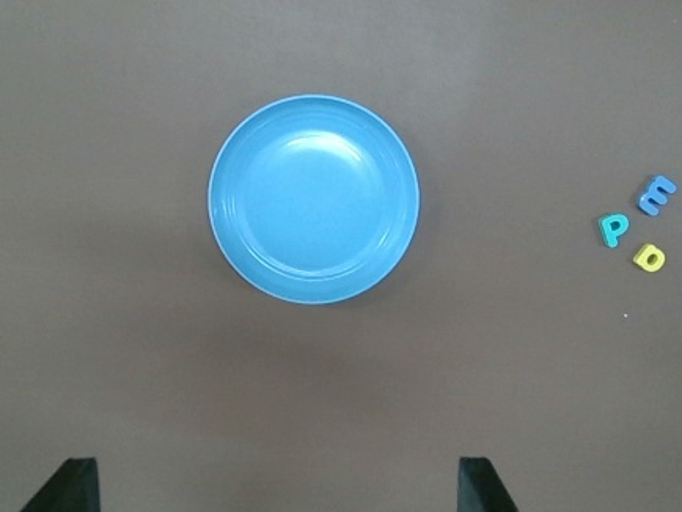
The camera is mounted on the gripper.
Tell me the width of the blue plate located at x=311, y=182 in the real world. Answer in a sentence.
The blue plate located at x=311, y=182 is roughly 19.6 centimeters across.
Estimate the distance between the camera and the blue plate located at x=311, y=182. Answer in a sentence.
The picture puts the blue plate located at x=311, y=182 at a depth of 58.6 centimeters.
